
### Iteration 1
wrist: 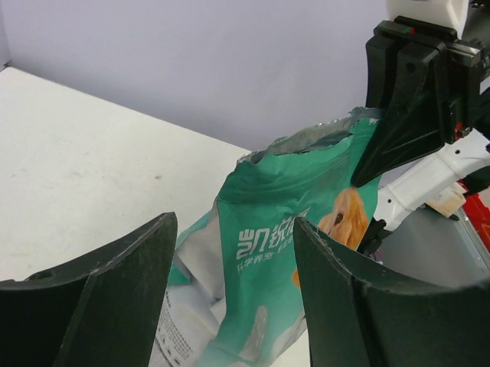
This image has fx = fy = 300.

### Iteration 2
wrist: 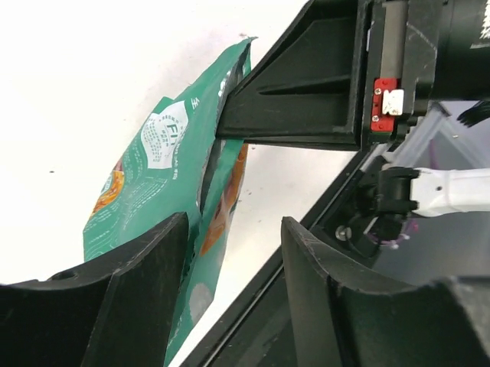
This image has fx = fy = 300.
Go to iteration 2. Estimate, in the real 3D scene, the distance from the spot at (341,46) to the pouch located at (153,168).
Approximately 169 mm

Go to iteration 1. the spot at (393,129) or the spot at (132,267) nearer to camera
The spot at (132,267)

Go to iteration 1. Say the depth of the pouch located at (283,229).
Approximately 180 mm

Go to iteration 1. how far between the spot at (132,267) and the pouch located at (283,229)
Approximately 104 mm

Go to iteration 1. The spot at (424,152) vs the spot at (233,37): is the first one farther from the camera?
Nope

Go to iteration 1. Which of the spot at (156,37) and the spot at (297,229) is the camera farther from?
The spot at (156,37)

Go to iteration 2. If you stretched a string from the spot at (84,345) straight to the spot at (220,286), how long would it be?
Approximately 460 mm

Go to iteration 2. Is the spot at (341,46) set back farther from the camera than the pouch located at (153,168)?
Nope

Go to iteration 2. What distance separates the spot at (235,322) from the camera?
Approximately 504 mm

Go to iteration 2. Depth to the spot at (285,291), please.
Approximately 531 mm

